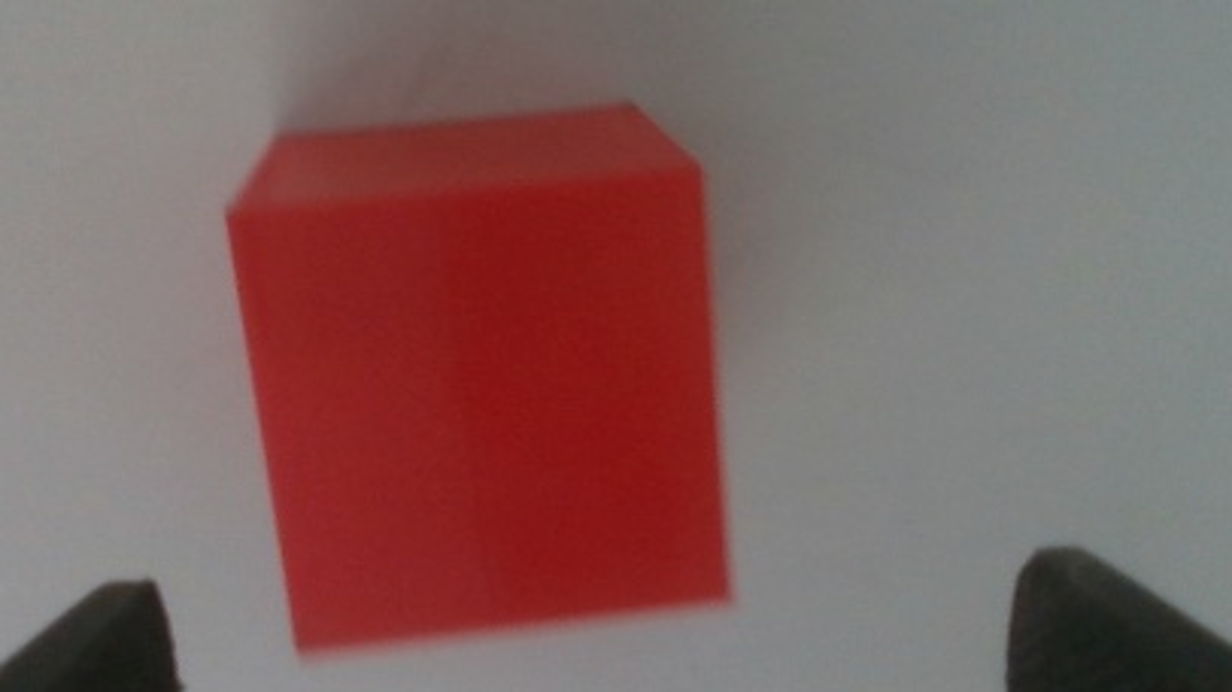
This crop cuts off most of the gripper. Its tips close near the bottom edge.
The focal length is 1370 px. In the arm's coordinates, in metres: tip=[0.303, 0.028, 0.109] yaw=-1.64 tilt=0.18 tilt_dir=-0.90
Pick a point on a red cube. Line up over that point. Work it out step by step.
Red cube: pixel (477, 380)
Where the gripper would land: (562, 567)
Error right in the picture ≈ -0.008 m
Error up in the picture ≈ 0.020 m
Picture right, in the arm's axes = (cos(yaw), sin(yaw)) = (cos(-1.64), sin(-1.64)) = (-0.069, -0.998)
Picture up, in the arm's axes = (-sin(yaw), cos(yaw)) = (0.998, -0.069)
Move = error right × picture right + error up × picture up = -0.008 × (-0.069, -0.998) + 0.020 × (0.998, -0.069) = (0.021, 0.007) m
Target = tip + move = (0.303, 0.028) + (0.021, 0.007) = (0.324, 0.035) m
Length of the move = √(0.021² + 0.007²) = 0.022 m
Lined up before the move (within 0.02 m)? 0.022 ≥ 0.02, so no
